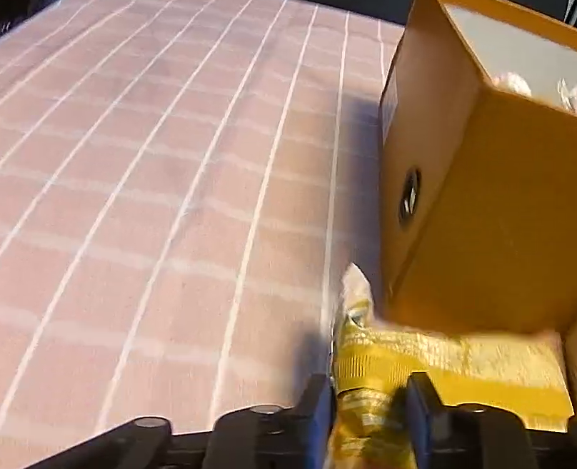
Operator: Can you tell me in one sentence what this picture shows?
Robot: A dark gripper at the bottom of the view is by a shiny yellow wrapper, next to an orange-brown box on a surface covered in a pinkish checked pattern with white lines.
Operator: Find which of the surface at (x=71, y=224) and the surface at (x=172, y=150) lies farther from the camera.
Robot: The surface at (x=172, y=150)
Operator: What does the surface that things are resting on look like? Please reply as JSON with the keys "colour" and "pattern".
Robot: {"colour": "pinkish", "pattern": "checked with white lines"}
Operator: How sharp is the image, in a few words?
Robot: Somewhat soft and blurry
